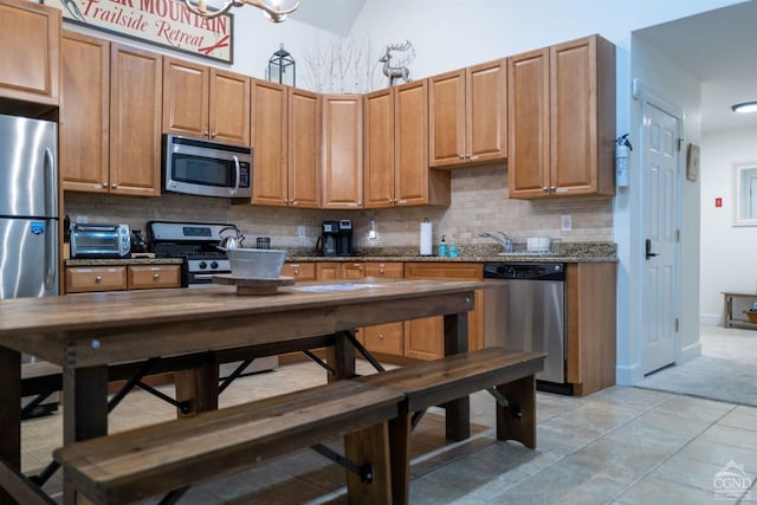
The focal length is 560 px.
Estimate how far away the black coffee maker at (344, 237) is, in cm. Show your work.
Endpoints: (345, 219), (344, 256)
Physical size ≈ 37.2 cm
Size in pixels = √((345 − 344)² + (256 − 219)²) = 37 px
Depth = focal length × physical size / size in pixels = 560 × 37.2 / 37 = 563.0 cm
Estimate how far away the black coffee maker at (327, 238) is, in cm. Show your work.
Endpoints: (327, 220), (327, 256)
Physical size ≈ 35.7 cm
Size in pixels = 256 − 220 = 36 px
Depth = focal length × physical size / size in pixels = 560 × 35.7 / 36 = 555.3 cm
